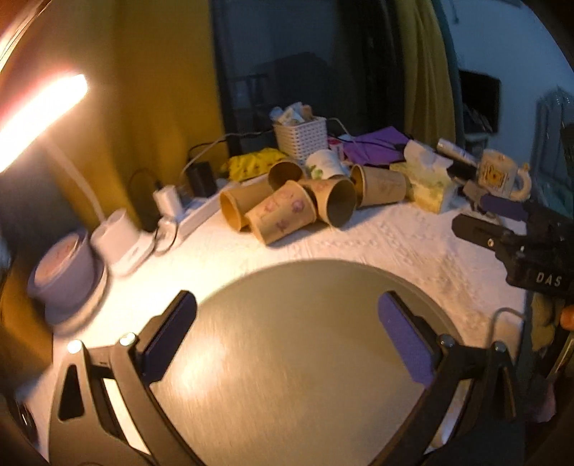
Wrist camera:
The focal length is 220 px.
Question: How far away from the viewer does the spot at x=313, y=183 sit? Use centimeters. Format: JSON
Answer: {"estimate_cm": 31.8}

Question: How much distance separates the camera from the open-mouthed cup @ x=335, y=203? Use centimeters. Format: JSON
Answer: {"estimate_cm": 32.3}

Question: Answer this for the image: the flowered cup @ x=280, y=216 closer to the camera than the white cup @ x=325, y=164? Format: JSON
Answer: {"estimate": true}

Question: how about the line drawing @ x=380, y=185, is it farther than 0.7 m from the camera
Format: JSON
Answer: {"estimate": false}

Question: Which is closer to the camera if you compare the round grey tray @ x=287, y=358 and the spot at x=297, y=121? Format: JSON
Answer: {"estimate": "round grey tray @ x=287, y=358"}

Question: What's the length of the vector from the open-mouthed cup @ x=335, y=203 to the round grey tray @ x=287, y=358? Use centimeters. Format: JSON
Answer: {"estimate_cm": 22.8}

